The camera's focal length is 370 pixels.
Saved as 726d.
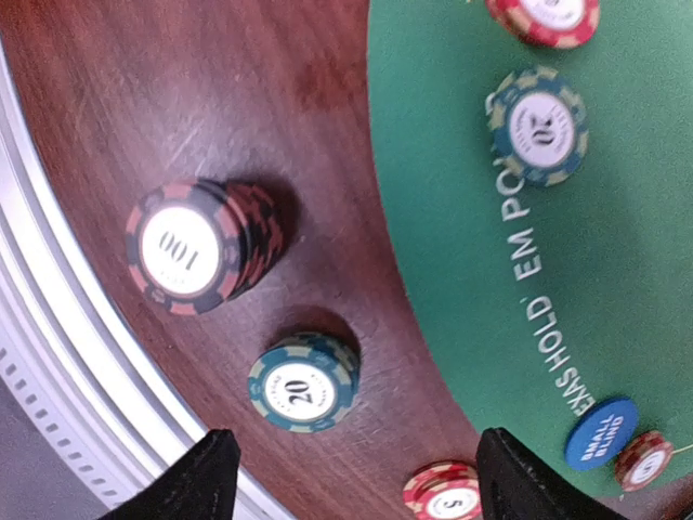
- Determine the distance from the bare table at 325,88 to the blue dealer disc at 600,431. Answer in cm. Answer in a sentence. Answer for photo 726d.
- My estimate is 20.8 cm.
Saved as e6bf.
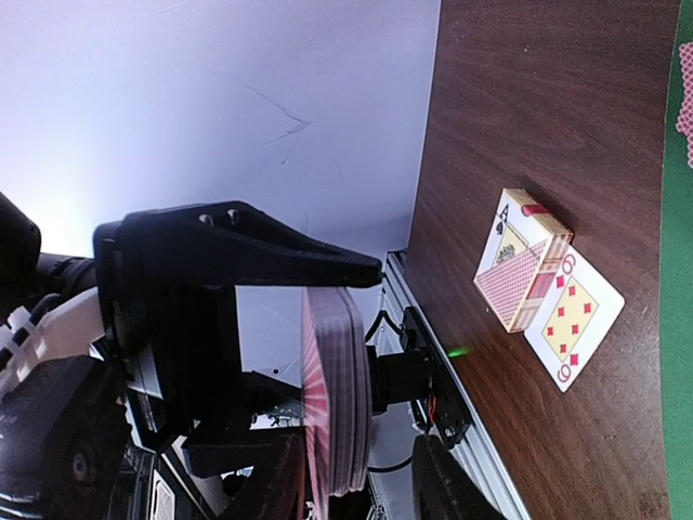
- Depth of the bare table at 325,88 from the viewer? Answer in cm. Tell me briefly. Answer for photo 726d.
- Approximately 12.0 cm.
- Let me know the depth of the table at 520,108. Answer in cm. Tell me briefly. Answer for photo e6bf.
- Roughly 25.4 cm.
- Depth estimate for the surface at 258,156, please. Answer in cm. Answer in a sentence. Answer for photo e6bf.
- Its depth is about 47.6 cm.
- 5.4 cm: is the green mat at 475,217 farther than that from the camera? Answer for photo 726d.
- yes
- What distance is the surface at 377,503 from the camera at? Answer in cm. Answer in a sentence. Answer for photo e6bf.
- It's 72.6 cm away.
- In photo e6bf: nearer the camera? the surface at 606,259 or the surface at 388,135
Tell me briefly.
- The surface at 606,259.
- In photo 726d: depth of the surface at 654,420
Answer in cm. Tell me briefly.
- 15.3 cm, roughly.
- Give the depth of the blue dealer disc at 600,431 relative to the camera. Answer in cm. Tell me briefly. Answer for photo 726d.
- Maybe 14.8 cm.
